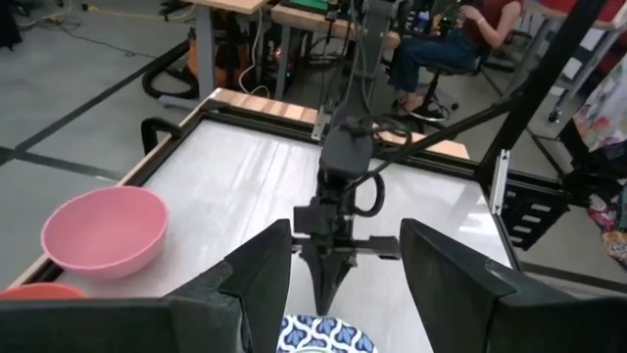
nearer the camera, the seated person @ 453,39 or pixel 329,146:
Pixel 329,146.
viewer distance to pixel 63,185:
6.0 feet.
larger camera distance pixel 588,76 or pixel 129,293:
Pixel 588,76.
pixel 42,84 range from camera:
8.8 feet.
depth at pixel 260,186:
2.2 feet.
